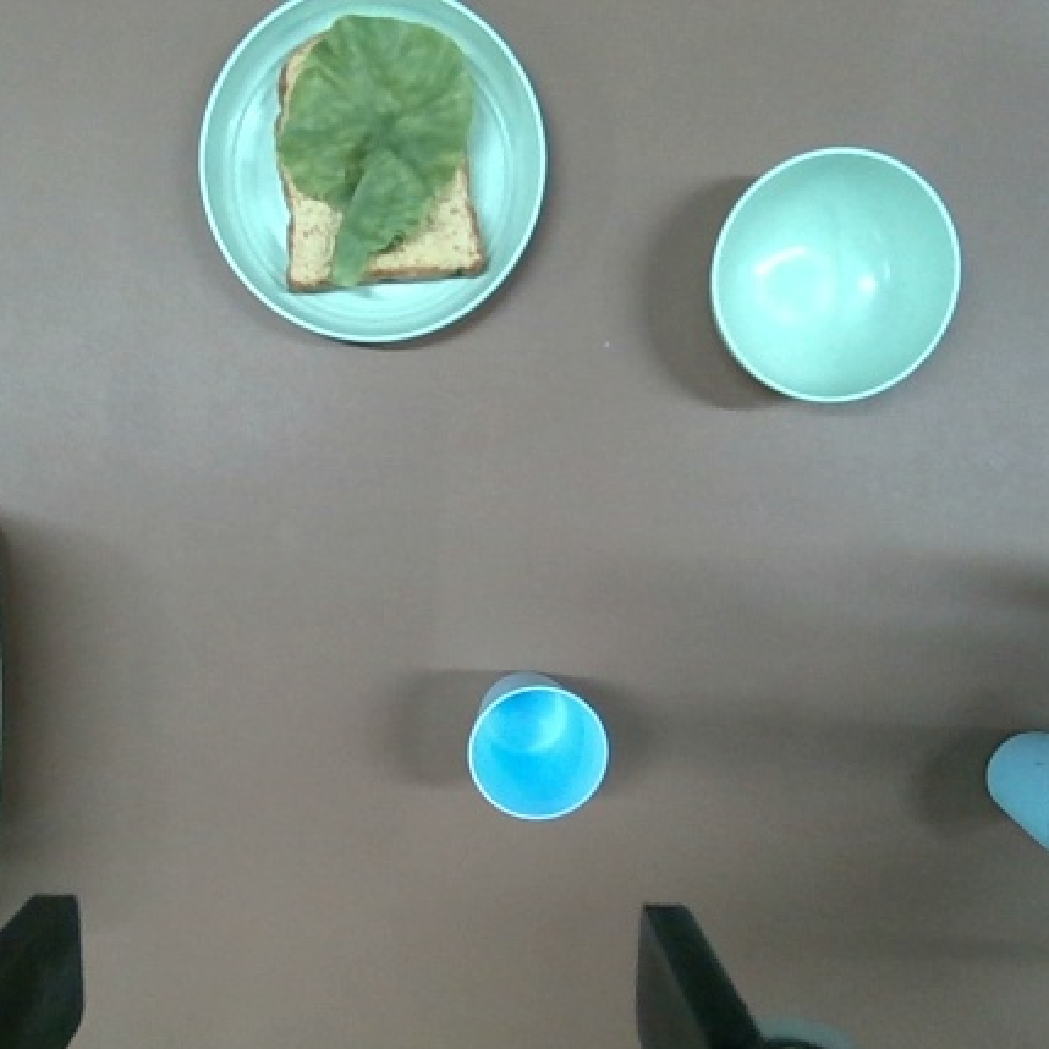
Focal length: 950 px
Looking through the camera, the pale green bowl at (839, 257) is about 55.0 cm away.
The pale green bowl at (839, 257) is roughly 13.1 cm across.
